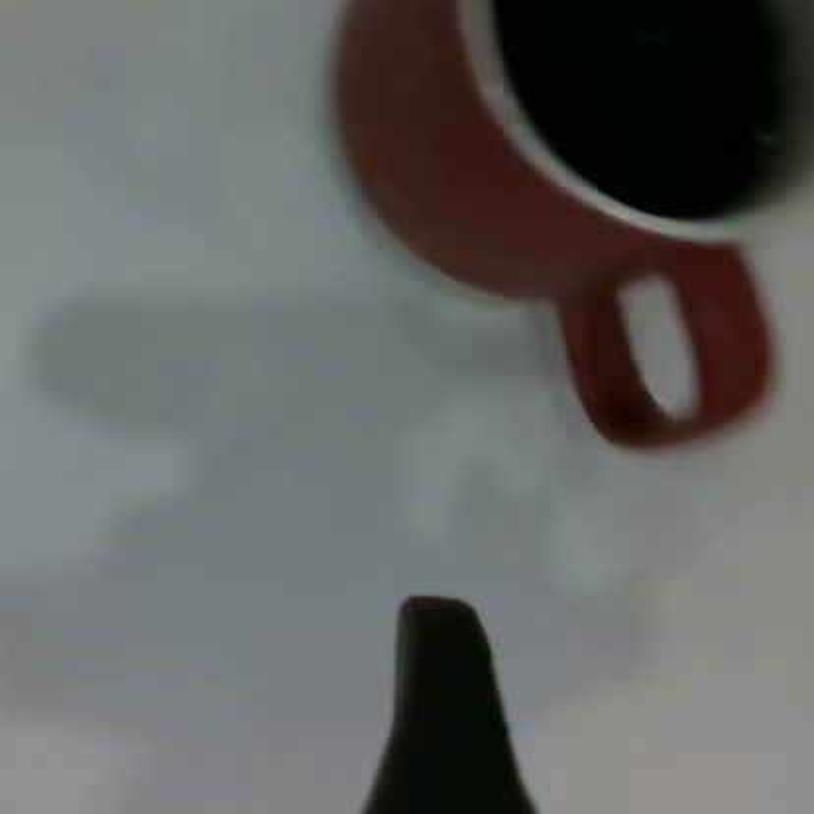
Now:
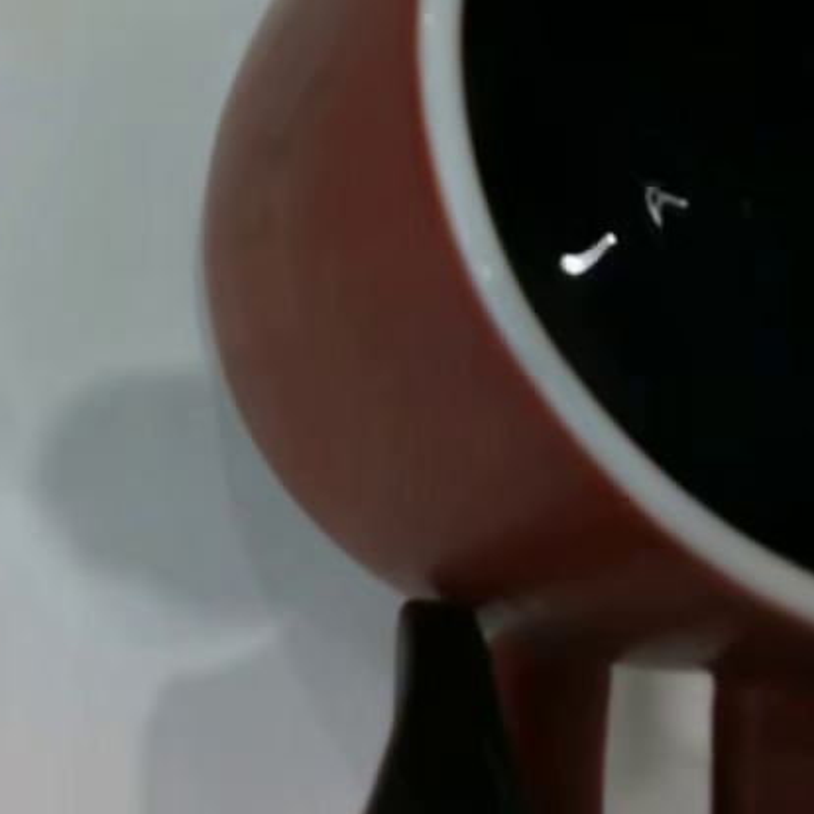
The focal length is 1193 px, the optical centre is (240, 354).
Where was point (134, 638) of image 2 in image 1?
[232, 17]
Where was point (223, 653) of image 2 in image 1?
[285, 19]
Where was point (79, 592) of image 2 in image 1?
out of view
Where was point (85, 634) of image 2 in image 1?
[203, 19]
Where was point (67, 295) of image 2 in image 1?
out of view
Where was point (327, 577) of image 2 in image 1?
out of view
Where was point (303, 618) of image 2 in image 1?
out of view
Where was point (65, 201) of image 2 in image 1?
out of view
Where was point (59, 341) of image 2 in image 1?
out of view
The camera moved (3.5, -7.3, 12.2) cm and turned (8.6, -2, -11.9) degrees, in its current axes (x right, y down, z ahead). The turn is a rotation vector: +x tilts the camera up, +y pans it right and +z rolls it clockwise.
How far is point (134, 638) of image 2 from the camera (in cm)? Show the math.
Same point in image 1: (232, 17)
Lens distortion: small
Corrected for the turn = (232, 17) rotated by (-8.6, 2, 11.9) degrees = (323, 212)
Shift in y = 212 - 638 = -426 px
Pixels from centre = 212 - 354 = -142 px
Depth = (focal length * move down - pixels from centre * move ahead) / shift = (1193 * (-7.3) - (-142) * 12.2) / (-426) = (-8708.9 - (-1732.4)) / (-426) = -6976.5 / (-426) = 16.4 cm
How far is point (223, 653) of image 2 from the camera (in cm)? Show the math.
Same point in image 1: (285, 19)
Lens distortion: small
Corrected for the turn = (285, 19) rotated by (-8.6, 2, 11.9) degrees = (373, 224)
Shift in y = 224 - 653 = -429 px
Pixels from centre = 224 - 354 = -130 px
Depth = (focal length * move down - pixels from centre * move ahead) / shift = (1193 * (-7.3) - (-130) * 12.2) / (-429) = (-8708.9 - (-1586)) / (-429) = -7122.9 / (-429) = 16.6 cm
